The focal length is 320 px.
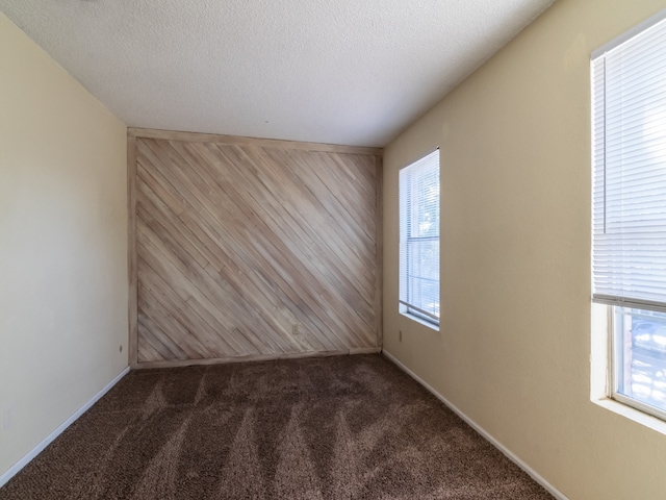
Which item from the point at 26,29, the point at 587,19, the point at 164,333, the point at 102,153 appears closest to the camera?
the point at 587,19

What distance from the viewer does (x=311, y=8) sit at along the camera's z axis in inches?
67.0

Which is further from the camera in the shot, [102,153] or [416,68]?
[102,153]

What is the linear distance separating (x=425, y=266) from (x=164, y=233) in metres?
2.79

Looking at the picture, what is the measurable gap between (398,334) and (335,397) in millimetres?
1133

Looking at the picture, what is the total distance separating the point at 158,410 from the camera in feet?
8.38

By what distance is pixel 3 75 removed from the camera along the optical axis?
176 centimetres

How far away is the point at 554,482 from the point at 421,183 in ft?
7.91

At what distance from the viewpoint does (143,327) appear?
3467 mm

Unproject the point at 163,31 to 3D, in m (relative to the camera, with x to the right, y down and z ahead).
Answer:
(-1.00, -1.29, 1.88)

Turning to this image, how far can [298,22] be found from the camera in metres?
1.80

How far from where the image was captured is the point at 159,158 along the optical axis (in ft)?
11.4

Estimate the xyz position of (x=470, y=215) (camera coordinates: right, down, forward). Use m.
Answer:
(1.01, -0.26, 2.33)

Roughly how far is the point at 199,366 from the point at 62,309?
5.29ft

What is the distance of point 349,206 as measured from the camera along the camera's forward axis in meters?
3.96

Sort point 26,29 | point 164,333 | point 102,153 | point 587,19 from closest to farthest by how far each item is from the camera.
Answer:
point 587,19, point 26,29, point 102,153, point 164,333

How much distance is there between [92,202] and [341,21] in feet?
7.94

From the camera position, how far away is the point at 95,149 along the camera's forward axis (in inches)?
107

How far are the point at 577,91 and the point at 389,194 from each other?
7.68 feet

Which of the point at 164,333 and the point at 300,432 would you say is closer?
the point at 300,432

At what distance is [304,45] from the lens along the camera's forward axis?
2000 mm

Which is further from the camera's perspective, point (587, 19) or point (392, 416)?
point (392, 416)

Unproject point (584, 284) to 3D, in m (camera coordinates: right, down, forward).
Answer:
(1.19, 0.17, 1.51)
